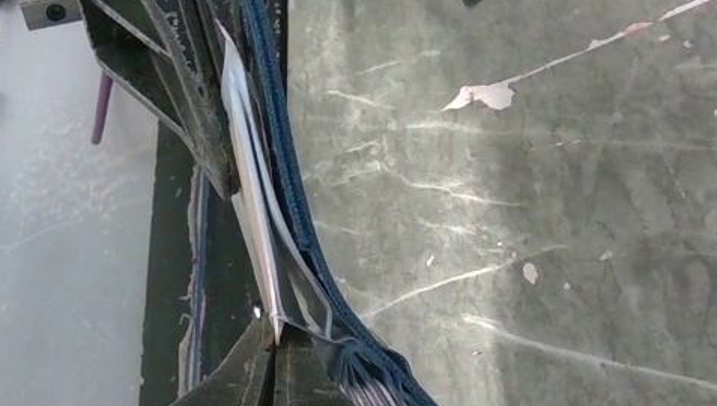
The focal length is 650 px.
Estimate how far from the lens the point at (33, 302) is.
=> 53 cm
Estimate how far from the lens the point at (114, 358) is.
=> 42 cm
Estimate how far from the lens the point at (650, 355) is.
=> 22 cm
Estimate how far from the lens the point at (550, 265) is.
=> 25 cm
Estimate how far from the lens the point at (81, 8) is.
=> 19 cm
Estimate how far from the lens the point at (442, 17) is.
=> 32 cm
